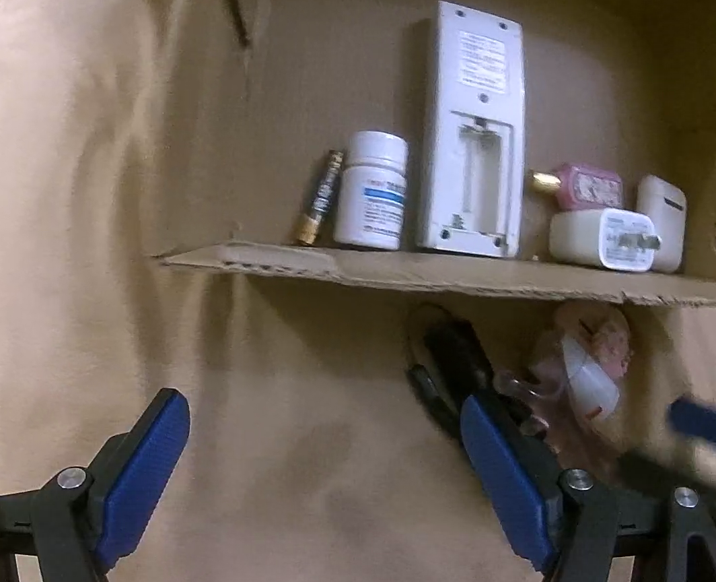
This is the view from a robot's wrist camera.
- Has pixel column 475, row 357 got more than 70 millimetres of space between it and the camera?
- Yes
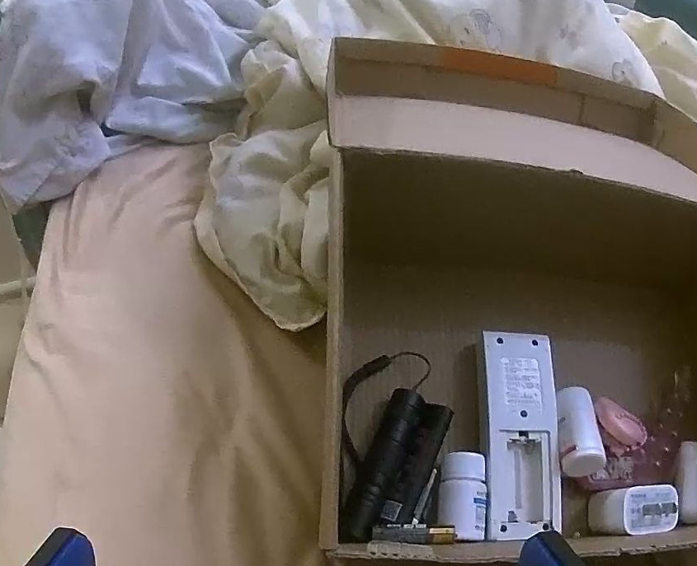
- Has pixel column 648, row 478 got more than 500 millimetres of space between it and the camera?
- No
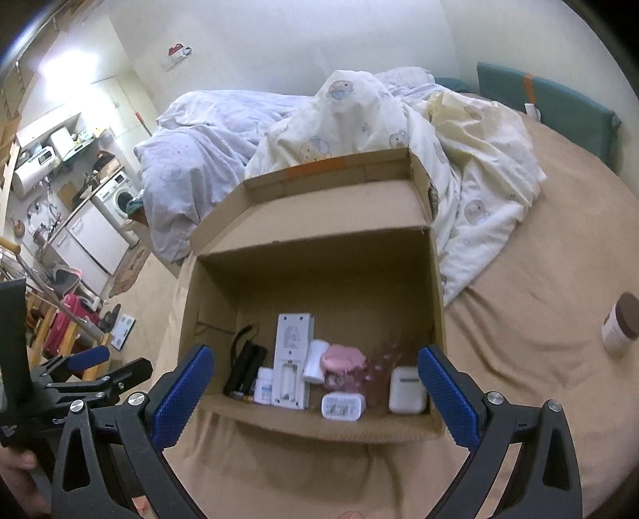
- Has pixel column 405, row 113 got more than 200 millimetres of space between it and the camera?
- Yes
